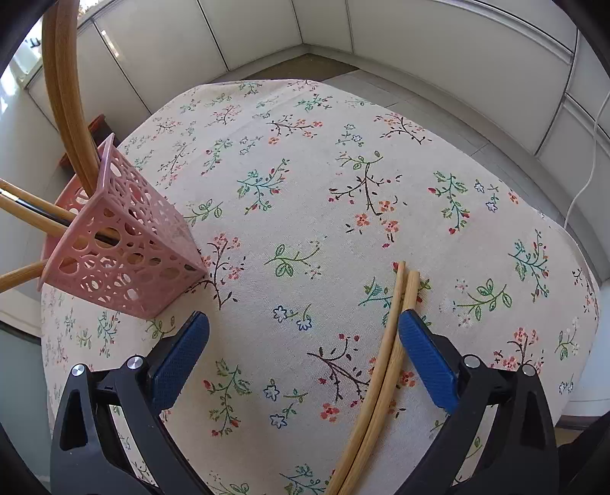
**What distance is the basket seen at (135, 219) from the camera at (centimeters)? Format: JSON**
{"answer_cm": 9.2}

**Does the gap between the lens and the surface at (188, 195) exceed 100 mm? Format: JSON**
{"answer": true}

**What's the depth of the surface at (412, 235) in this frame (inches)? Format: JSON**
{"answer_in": 5.4}

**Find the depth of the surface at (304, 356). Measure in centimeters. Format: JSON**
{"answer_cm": 12.0}

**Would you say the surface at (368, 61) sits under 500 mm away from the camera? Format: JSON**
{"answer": false}

